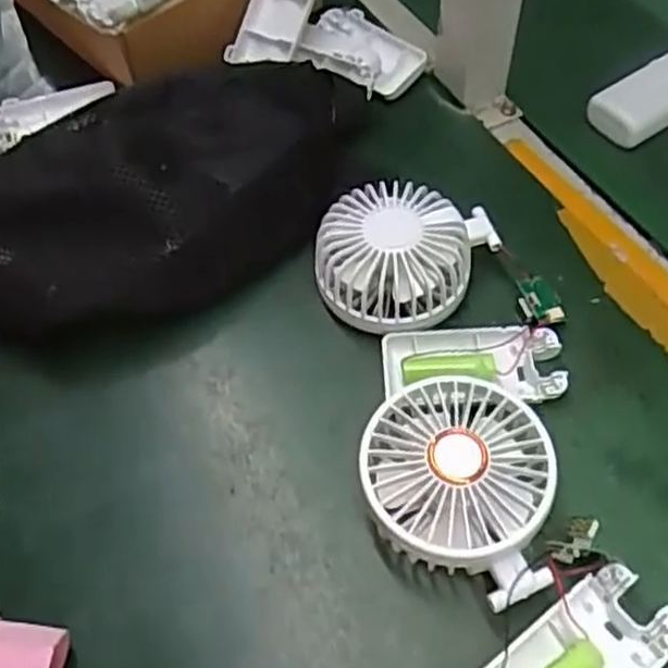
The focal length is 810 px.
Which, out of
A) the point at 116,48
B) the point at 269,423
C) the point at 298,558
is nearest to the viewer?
the point at 298,558

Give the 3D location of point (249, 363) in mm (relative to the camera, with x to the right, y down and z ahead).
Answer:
(-47, 16, 451)

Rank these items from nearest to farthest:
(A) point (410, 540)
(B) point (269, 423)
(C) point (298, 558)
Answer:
(A) point (410, 540) < (C) point (298, 558) < (B) point (269, 423)

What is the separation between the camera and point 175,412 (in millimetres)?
438

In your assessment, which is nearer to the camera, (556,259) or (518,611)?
(518,611)

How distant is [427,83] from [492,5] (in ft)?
0.242

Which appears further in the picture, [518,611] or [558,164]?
[558,164]

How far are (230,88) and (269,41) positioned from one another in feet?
0.318

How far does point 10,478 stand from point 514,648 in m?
0.268

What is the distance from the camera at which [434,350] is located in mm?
438

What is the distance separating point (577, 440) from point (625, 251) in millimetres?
137

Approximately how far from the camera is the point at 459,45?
1.763 ft

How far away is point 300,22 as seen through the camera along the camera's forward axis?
1.798 feet

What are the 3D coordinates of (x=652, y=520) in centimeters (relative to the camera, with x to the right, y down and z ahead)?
(15.4, 9.0, 39.4)

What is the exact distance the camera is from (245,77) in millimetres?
497

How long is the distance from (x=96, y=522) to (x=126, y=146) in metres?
0.210

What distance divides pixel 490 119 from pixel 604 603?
1.097ft

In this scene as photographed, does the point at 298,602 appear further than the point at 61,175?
No

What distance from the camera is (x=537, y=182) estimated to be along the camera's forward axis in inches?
20.38

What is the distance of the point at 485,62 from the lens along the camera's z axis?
53.7 cm

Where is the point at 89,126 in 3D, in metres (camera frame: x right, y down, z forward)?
(-0.148, -0.126, 0.484)

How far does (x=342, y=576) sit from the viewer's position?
1.283 ft

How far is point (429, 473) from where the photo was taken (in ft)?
1.208
